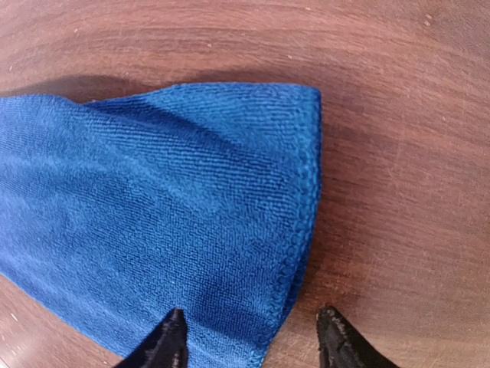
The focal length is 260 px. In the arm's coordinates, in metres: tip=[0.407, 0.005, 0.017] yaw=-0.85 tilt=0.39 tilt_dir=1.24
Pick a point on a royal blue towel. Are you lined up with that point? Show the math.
Royal blue towel: pixel (147, 205)
Going straight down, the gripper lands at: (253, 321)
Gap right in the image ≈ -0.042 m
Gap up in the image ≈ 0.046 m
Image right, in the arm's axes = (cos(yaw), sin(yaw)) = (cos(-0.85), sin(-0.85)) = (0.660, -0.751)
Image up, in the arm's axes = (-sin(yaw), cos(yaw)) = (0.751, 0.660)
Move = gap right × image right + gap up × image up = -0.042 × (0.660, -0.751) + 0.046 × (0.751, 0.660) = (0.007, 0.062) m
New position = tip + move = (0.407, 0.005) + (0.007, 0.062) = (0.414, 0.067) m
Distance to move = √(0.007² + 0.062²) = 0.062 m
Lined up (within 0.02 m)? 0.062 ≥ 0.02, so no
